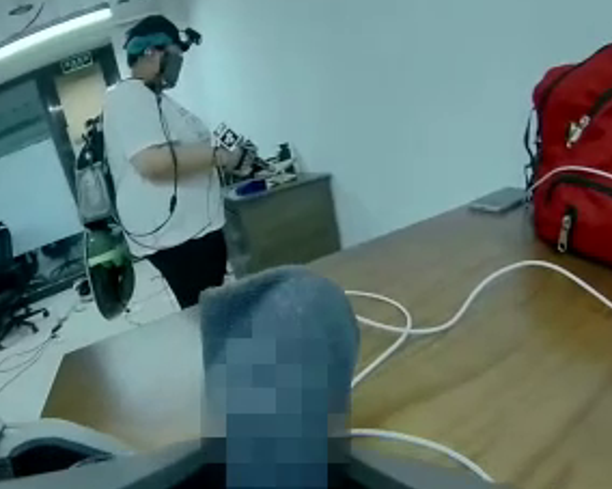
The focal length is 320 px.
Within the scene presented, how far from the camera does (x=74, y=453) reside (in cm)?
14.3

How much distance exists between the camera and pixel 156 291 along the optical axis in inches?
102.68

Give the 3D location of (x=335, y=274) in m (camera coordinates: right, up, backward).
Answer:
(0.045, -0.046, -0.503)

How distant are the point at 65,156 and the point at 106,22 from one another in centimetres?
159.8

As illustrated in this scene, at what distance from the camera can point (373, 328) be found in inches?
13.81

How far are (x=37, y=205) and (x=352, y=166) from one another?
3.777 metres

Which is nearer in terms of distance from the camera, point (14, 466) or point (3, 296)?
point (14, 466)

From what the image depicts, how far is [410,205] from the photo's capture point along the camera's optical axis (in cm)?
115.9

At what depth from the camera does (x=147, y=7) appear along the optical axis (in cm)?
310.4

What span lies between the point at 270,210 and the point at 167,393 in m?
1.241

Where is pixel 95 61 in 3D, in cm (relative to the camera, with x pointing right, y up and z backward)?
(-238.0, 221.8, -316.5)

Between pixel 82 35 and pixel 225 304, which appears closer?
pixel 225 304

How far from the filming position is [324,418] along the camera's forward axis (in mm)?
85

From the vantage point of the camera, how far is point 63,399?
0.313m

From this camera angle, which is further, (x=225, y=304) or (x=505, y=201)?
(x=505, y=201)

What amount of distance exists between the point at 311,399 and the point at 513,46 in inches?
34.72

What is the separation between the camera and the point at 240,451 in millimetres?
78

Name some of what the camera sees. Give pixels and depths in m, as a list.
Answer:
- cloth [272,339]: 0.097 m
